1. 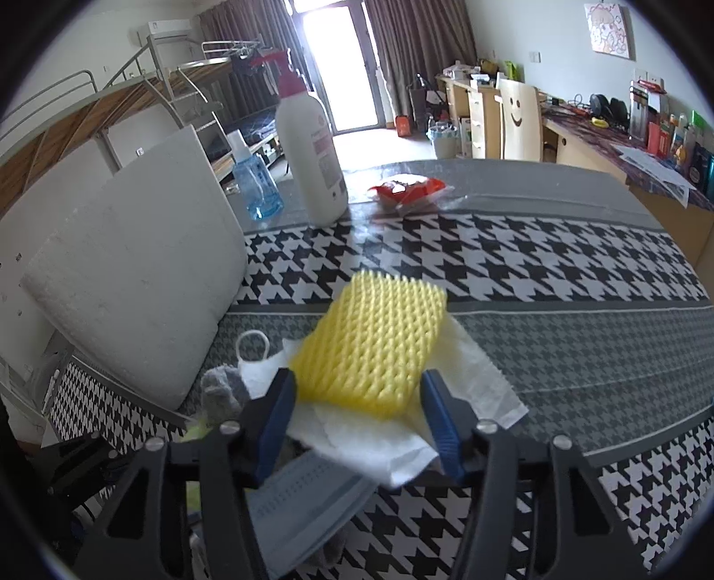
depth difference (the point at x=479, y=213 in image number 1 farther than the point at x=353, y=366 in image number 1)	14.2 cm
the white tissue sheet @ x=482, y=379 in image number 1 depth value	14.1 cm
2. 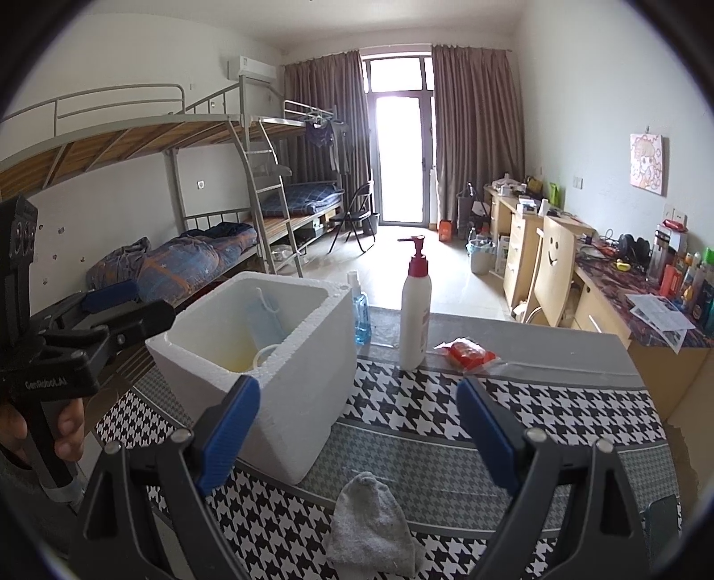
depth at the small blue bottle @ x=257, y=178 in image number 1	30.7 cm
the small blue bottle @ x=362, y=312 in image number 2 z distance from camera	44.3 cm
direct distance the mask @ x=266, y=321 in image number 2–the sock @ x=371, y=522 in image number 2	26.4 cm
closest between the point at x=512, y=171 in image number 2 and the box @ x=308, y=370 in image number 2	the box @ x=308, y=370 in image number 2
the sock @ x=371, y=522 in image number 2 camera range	19.3 cm
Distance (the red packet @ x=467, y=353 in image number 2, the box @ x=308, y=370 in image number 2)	26.2 cm
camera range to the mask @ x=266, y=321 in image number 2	33.6 cm
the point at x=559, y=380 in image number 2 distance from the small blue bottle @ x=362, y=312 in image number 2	34.9 cm
